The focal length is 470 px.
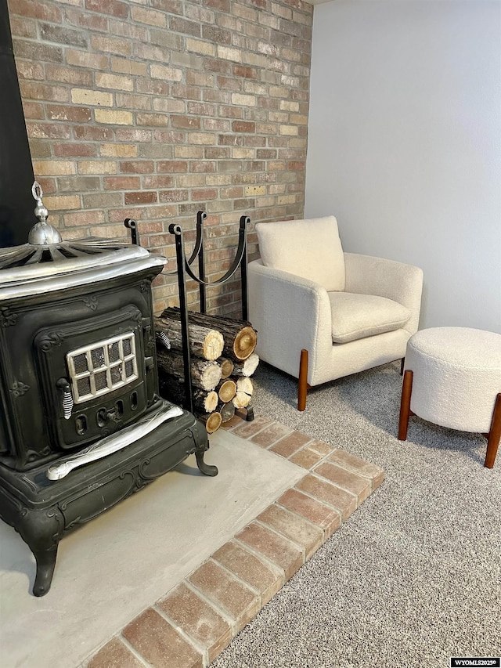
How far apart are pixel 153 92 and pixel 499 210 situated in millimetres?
1989

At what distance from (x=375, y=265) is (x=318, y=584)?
1.95 meters

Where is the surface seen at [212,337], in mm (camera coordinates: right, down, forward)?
(-164, 14, 2055)

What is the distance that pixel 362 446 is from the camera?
7.09ft

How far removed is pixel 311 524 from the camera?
164 centimetres

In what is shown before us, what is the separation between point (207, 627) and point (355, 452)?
3.44ft

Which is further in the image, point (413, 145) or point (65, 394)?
point (413, 145)

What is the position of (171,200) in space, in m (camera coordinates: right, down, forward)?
(-0.42, -0.72, 2.55)

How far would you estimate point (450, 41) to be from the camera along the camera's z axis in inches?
105

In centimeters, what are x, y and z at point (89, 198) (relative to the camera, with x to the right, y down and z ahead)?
(-74, -62, 218)

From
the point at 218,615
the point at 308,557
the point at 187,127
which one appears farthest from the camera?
the point at 187,127

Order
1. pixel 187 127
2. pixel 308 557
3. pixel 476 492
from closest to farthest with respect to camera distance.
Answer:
pixel 308 557 < pixel 476 492 < pixel 187 127

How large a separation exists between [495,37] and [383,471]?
2335mm

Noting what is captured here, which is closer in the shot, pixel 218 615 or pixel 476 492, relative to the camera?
pixel 218 615

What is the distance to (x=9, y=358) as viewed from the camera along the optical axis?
1338 millimetres

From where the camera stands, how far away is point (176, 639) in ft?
4.10

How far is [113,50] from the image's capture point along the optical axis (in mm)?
2129

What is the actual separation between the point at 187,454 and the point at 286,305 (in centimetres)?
100

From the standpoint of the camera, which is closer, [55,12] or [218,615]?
[218,615]

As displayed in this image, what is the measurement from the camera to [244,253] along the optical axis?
2445mm

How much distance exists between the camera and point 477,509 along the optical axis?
1.79 metres

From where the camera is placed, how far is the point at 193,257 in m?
2.12

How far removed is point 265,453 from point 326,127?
2354 mm
